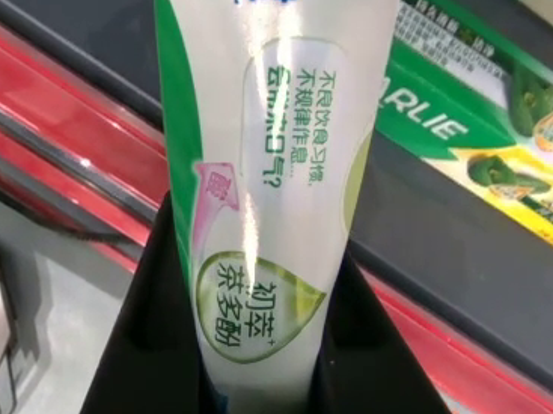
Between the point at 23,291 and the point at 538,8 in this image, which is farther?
the point at 23,291

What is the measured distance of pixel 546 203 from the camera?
8.85 inches

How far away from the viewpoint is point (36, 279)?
0.958 metres

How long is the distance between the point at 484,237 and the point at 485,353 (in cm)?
5.6

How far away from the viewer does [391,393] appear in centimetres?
7.5

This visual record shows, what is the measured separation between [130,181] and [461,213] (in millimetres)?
157

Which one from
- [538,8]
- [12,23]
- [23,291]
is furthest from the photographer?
[23,291]

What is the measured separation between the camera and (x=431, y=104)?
7.70 inches

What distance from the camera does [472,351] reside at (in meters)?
0.250

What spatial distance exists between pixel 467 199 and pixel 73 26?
0.634 feet

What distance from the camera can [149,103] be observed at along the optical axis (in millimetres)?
204

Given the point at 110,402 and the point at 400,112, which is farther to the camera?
the point at 400,112

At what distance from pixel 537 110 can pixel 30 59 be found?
0.643ft

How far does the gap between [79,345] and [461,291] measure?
92.3 centimetres

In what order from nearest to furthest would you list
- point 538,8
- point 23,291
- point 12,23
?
point 12,23 < point 538,8 < point 23,291

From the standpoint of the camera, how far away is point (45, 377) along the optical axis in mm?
966

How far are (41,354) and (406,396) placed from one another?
1.061 m

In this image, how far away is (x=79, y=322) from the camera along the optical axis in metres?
0.981

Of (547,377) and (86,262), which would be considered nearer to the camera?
(547,377)

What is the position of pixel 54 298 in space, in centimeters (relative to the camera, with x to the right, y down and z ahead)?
(-45.9, 19.1, 96.8)

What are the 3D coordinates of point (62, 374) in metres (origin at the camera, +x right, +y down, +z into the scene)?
(-0.446, 0.351, 0.974)

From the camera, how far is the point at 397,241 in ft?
0.782

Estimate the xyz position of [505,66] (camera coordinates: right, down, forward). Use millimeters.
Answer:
(82, -51, 192)
